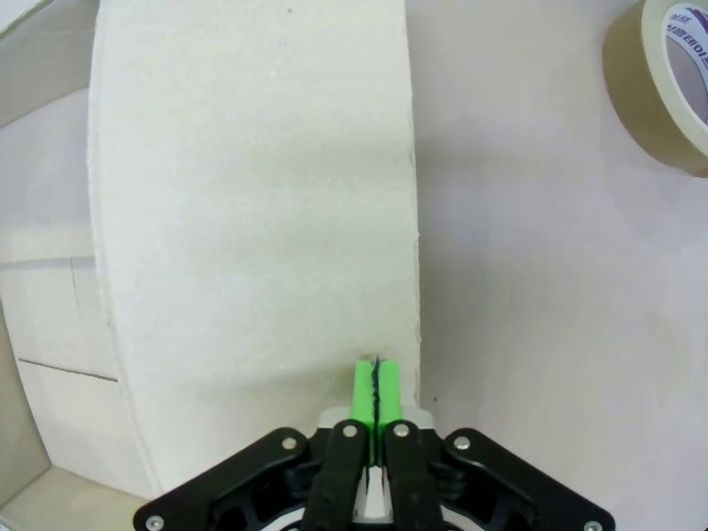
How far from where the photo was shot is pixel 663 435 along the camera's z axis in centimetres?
21.6

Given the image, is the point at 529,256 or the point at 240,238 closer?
the point at 240,238

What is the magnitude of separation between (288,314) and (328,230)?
32 millimetres

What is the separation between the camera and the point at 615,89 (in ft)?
0.572

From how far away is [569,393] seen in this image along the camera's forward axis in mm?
219

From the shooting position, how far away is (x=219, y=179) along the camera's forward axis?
0.405ft

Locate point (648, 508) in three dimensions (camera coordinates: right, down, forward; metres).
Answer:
(0.256, 0.203, 0.228)

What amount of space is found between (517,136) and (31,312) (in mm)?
387

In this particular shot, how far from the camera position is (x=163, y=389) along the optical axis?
13.6cm

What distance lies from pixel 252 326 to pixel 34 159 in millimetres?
261

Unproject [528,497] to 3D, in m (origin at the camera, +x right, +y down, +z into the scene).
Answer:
(0.040, 0.051, 0.074)

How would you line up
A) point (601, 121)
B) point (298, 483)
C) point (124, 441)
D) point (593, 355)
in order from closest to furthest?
point (298, 483) → point (601, 121) → point (593, 355) → point (124, 441)

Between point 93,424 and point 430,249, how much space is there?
30.6 centimetres

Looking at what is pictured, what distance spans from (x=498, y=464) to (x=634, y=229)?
0.188m

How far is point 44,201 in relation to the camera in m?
0.235

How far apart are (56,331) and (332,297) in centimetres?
26.7

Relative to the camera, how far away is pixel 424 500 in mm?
74

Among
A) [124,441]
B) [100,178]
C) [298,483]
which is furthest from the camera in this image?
[124,441]

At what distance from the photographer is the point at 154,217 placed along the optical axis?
0.123 m

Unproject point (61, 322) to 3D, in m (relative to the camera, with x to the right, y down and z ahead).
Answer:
(-0.234, 0.038, 0.254)

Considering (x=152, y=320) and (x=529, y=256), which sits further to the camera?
(x=529, y=256)

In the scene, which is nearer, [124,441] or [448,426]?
[448,426]

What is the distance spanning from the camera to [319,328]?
0.137 m
